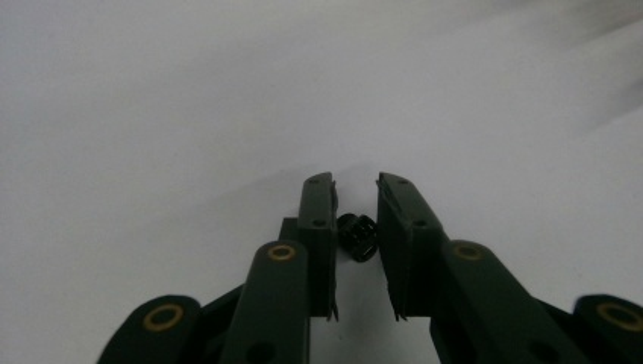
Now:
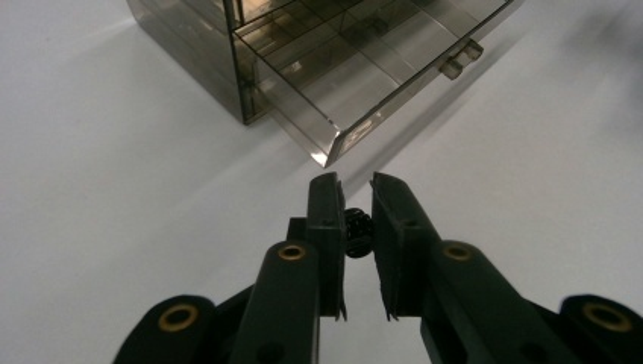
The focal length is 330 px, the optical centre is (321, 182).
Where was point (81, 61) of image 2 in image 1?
out of view
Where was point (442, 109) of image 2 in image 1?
out of view
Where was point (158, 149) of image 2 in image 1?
out of view
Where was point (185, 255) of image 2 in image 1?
[441, 100]
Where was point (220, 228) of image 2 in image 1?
[485, 82]
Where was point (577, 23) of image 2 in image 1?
out of view
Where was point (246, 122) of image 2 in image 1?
out of view
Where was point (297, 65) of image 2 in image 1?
out of view
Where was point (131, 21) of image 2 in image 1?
out of view
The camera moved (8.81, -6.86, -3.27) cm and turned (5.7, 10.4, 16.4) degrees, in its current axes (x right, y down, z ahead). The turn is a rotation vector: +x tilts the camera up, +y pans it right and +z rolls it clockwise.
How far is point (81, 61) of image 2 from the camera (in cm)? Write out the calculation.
In image 1: out of view, so can't triangulate
Depth by eye ≈ 23.0 cm
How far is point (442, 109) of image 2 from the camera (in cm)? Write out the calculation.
In image 1: out of view, so can't triangulate
Depth by eye ≈ 24.7 cm
